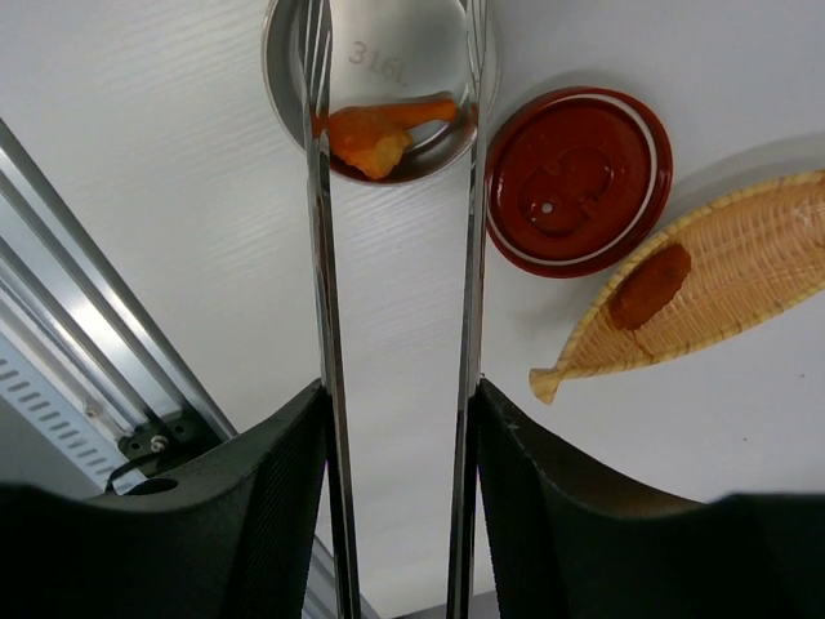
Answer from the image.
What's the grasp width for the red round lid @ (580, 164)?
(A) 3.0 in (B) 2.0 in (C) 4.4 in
(C) 4.4 in
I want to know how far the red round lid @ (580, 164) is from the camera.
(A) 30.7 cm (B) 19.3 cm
(A) 30.7 cm
